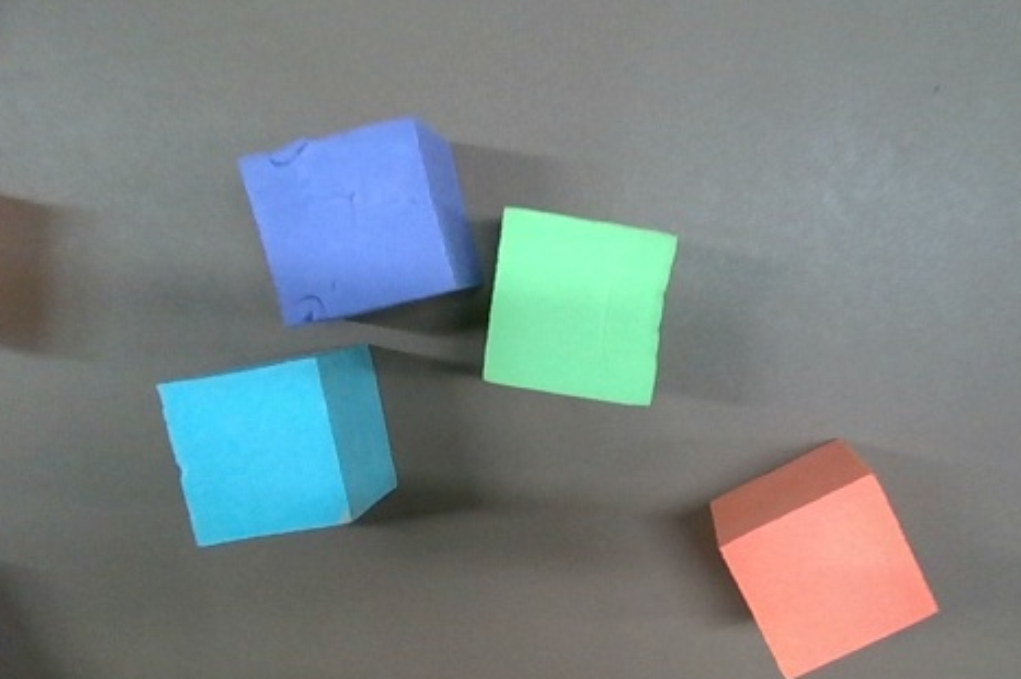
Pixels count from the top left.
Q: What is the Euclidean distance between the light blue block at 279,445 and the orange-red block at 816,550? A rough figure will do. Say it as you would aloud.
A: Nineteen centimetres
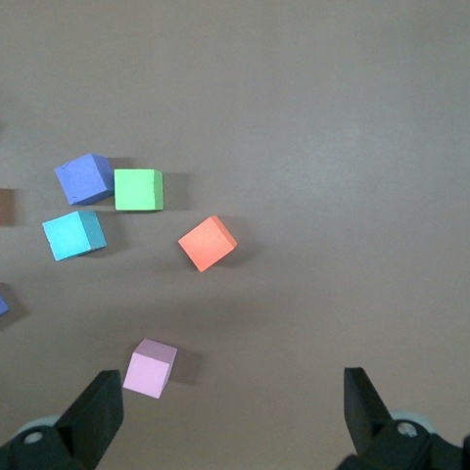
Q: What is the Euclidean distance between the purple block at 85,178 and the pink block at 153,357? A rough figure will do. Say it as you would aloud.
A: Twenty-nine centimetres
